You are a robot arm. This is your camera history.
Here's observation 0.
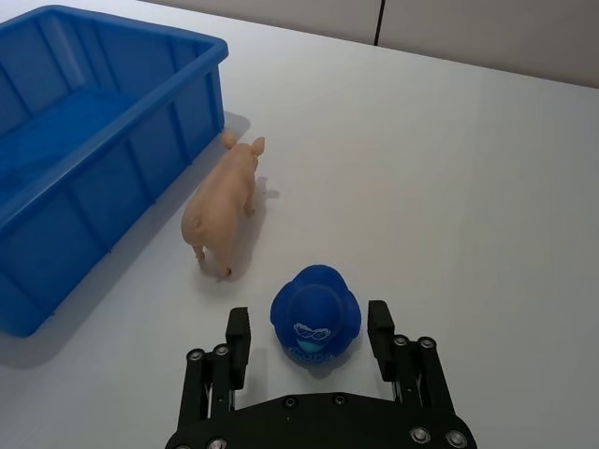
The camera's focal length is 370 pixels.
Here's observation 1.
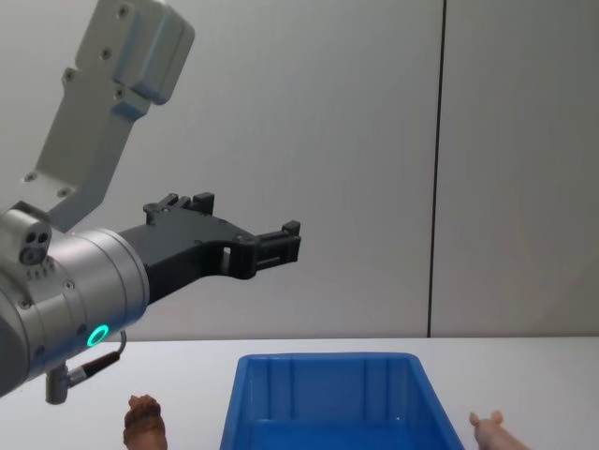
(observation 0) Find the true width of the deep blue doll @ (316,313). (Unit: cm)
Probably around 4.3 cm.
